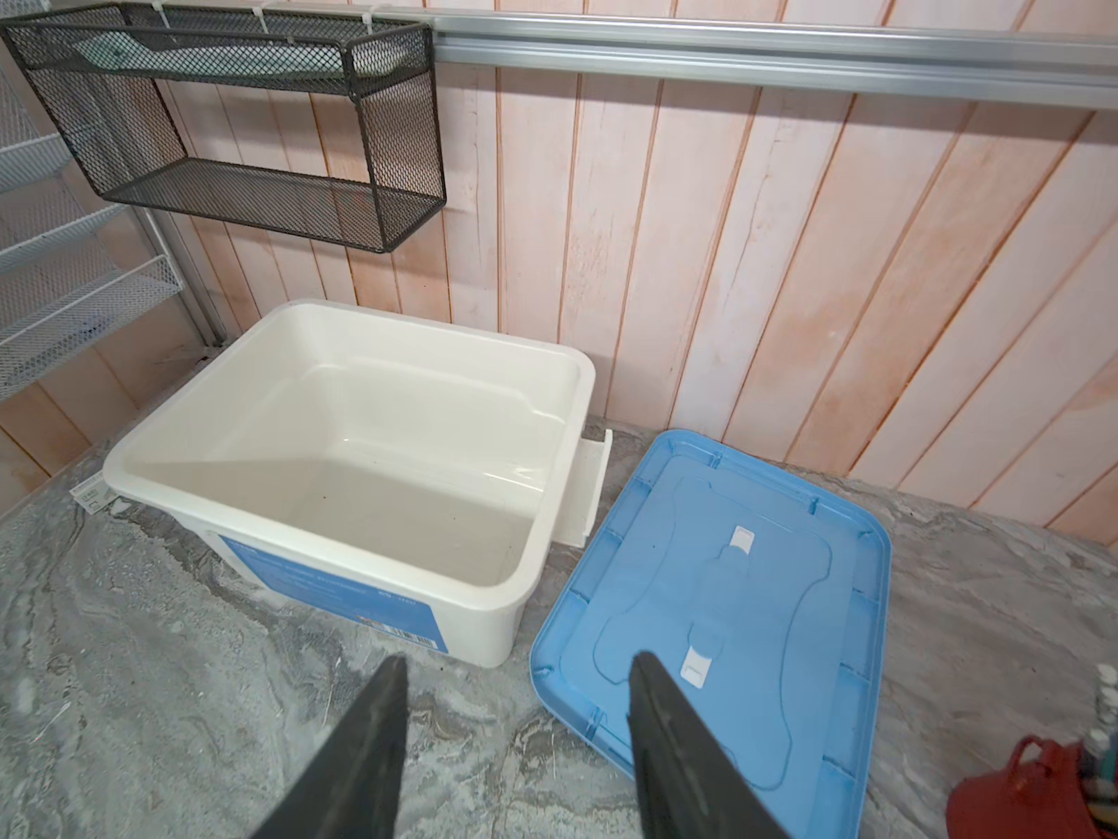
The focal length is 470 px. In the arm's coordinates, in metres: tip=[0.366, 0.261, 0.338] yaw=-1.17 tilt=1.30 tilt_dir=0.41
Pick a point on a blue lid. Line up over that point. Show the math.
Blue lid: pixel (734, 569)
Where the gripper would land: below the image
Offset right in the image ≈ 0.204 m
Offset up in the image ≈ 0.199 m
Image right, in the arm's axes = (cos(yaw), sin(yaw)) = (cos(-1.17), sin(-1.17)) = (0.390, -0.921)
Image up, in the arm's axes = (-sin(yaw), cos(yaw)) = (0.921, 0.390)
Move = offset right × image right + offset up × image up = 0.204 × (0.390, -0.921) + 0.199 × (0.921, 0.390) = (0.263, -0.110) m
New position = tip + move = (0.366, 0.261) + (0.263, -0.110) = (0.629, 0.151) m
Distance to move = √(0.263² + (-0.110)²) = 0.285 m
Lined up before moving (within 0.02 m)? 0.285 ≥ 0.02, so no
